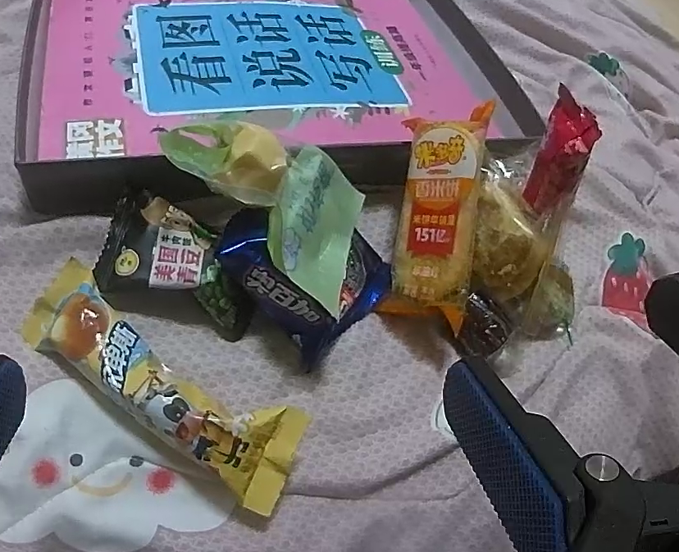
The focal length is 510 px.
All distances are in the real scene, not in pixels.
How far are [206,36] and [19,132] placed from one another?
15.4cm

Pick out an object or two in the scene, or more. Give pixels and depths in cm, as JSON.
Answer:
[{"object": "yellow bar", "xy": [161, 392], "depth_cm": 16.0}, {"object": "shallow dark box", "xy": [465, 39], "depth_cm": 35.1}, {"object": "orange rice-cracker pack", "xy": [440, 212], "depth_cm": 21.6}, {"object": "green packet", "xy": [309, 220], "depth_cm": 20.4}, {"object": "black packet", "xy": [161, 261], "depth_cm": 19.3}, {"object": "blue packet", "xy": [301, 302], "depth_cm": 20.0}]

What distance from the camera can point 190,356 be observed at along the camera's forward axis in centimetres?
19.7

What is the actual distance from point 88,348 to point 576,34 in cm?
48.0

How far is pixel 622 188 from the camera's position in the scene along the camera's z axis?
0.317 m

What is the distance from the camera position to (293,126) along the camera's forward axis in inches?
10.72

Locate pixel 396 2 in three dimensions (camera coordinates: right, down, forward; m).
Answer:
(0.055, -0.222, 0.375)

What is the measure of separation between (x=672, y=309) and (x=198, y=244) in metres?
0.173

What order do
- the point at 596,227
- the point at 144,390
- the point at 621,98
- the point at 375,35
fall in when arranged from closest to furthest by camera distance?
the point at 144,390, the point at 596,227, the point at 375,35, the point at 621,98

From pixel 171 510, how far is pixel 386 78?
0.933 feet

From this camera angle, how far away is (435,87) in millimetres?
331

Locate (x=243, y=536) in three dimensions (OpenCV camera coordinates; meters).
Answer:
(-0.031, 0.099, 0.170)

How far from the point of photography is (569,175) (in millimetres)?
219

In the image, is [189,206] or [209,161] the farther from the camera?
[189,206]

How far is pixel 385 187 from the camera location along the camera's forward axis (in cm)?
27.6

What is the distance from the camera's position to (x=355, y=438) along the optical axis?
20.1cm

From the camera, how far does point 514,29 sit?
0.404 meters

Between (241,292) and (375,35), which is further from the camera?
(375,35)
